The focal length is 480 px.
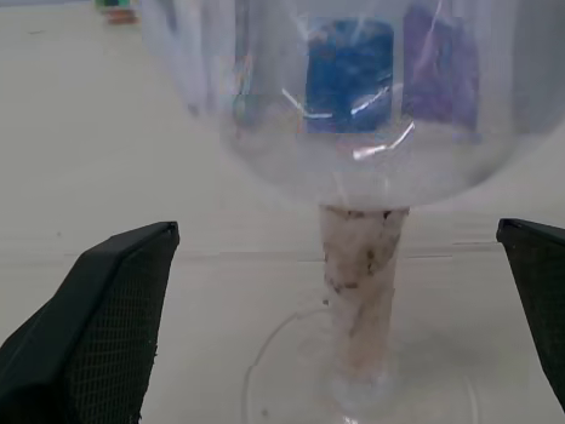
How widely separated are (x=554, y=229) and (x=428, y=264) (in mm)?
76

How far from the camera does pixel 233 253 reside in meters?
0.19

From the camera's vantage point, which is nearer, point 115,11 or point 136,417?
point 136,417

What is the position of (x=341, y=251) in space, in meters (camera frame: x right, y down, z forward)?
(0.012, 0.008, 0.096)

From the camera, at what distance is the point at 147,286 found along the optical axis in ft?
0.28

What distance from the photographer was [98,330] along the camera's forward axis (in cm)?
6.5

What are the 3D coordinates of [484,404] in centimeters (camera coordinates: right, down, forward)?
(5.6, 5.4, 13.4)

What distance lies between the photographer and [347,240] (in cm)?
9.4

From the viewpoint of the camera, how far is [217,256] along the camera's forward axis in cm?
18.8

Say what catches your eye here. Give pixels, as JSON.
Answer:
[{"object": "clear round-bowled wine glass", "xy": [376, 132]}]

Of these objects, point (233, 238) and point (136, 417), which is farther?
point (233, 238)

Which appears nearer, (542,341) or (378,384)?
(542,341)

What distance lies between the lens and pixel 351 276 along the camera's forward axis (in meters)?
0.10

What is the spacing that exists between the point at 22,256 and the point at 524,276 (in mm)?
185

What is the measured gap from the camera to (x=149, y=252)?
86mm

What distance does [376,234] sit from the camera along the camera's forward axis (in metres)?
0.09

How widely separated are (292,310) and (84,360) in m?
0.11
